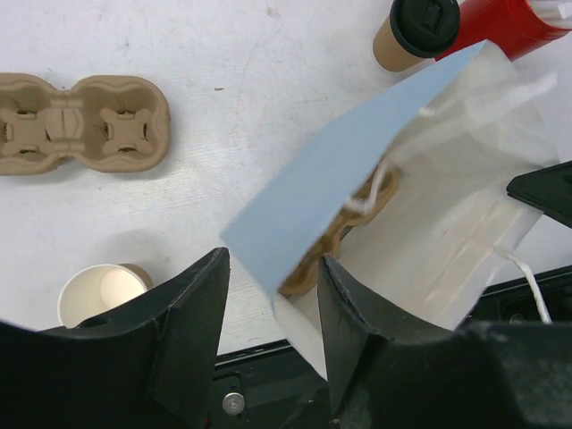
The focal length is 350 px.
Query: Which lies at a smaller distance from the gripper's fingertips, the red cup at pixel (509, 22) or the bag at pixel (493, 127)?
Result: The bag
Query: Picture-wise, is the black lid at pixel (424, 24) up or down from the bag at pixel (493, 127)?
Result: Up
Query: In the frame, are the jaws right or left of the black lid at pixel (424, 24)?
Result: Left
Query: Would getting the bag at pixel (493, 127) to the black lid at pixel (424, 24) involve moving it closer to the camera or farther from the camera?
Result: Farther
